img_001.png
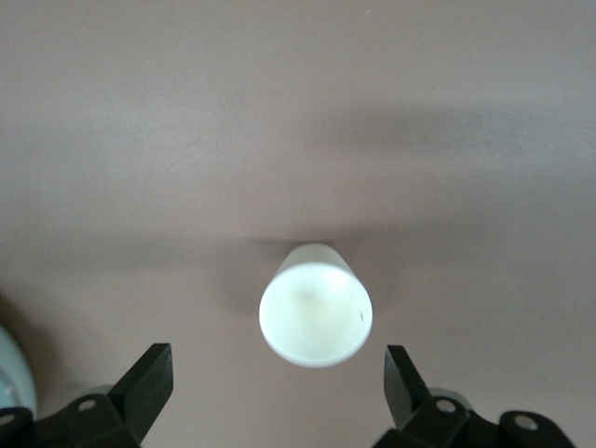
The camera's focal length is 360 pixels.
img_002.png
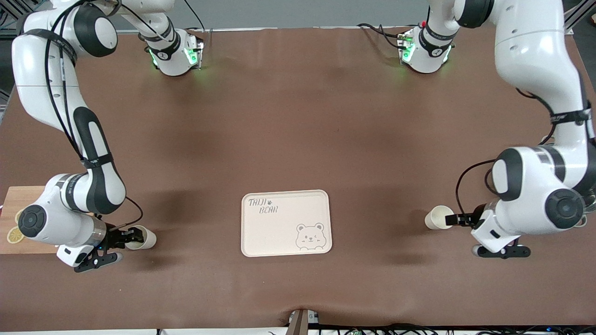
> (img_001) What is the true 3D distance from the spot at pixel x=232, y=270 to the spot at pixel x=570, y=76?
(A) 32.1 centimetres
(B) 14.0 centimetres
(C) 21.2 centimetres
A
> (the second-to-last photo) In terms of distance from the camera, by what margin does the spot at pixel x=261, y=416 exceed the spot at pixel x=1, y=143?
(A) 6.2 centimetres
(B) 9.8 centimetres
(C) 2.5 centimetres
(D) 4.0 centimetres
A
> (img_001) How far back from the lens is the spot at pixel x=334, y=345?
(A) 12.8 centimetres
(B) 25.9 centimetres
B
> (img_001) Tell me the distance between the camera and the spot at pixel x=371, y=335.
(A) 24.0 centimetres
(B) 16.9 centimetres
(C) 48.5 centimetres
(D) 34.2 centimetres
D
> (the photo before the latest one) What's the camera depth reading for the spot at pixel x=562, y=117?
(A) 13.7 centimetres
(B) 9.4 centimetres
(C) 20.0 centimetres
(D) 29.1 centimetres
D
